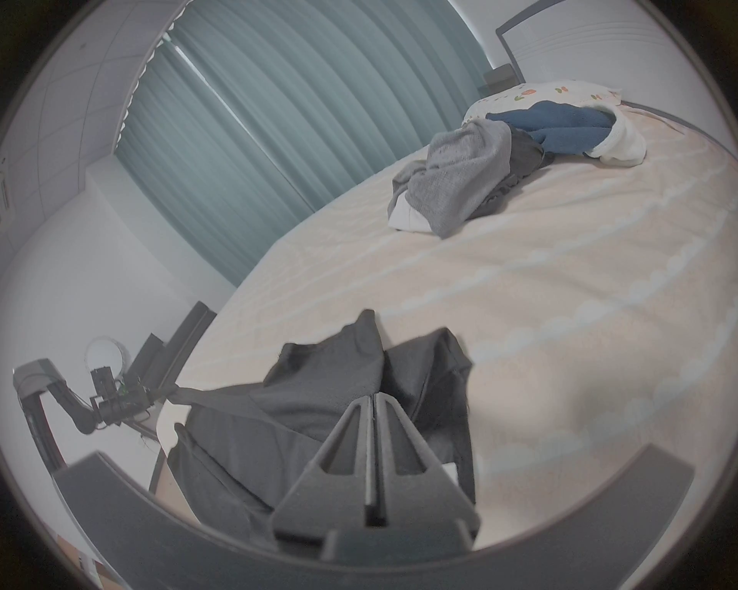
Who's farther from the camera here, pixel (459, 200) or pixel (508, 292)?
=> pixel (459, 200)
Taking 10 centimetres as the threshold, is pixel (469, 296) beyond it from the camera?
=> yes
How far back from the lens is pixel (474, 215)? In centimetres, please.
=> 22.9 centimetres
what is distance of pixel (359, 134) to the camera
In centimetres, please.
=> 115.9 centimetres
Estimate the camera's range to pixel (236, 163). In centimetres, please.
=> 130.5 centimetres
